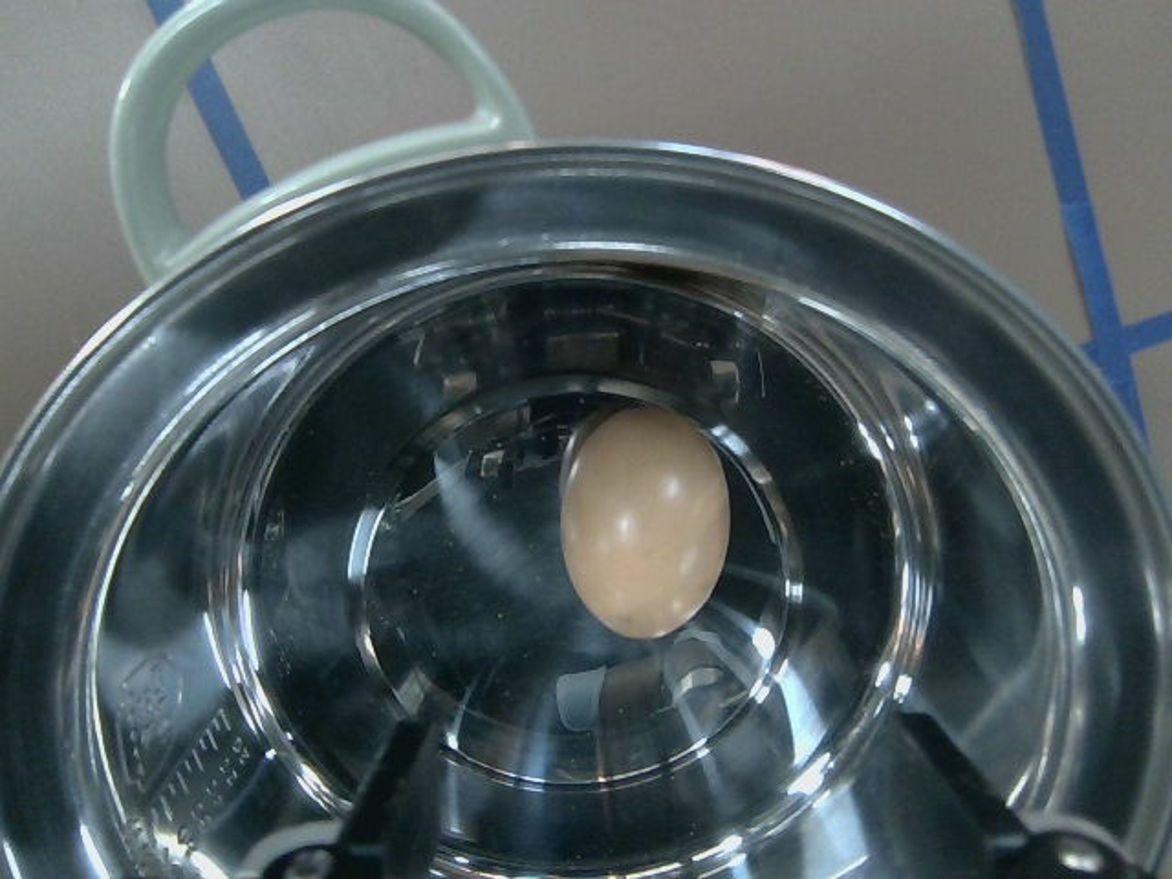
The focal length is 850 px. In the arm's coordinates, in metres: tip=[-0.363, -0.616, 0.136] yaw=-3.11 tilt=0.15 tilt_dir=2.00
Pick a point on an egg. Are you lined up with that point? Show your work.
Egg: pixel (645, 489)
Where the gripper would land: (618, 576)
Offset right in the image ≈ 0.008 m
Offset up in the image ≈ 0.025 m
Image right, in the arm's axes = (cos(yaw), sin(yaw)) = (cos(-3.11), sin(-3.11)) = (-1.000, -0.032)
Image up, in the arm's axes = (-sin(yaw), cos(yaw)) = (0.032, -1.000)
Move = offset right · image right + offset up · image up = 0.008 · (-1.000, -0.032) + 0.025 · (0.032, -1.000) = (-0.007, -0.025) m
Goal = tip + move = (-0.363, -0.616) + (-0.007, -0.025) = (-0.370, -0.641) m
Length of the move = √((-0.007)² + (-0.025)²) = 0.026 m
Lined up (within 0.02 m)? 0.026 ≥ 0.02, so no
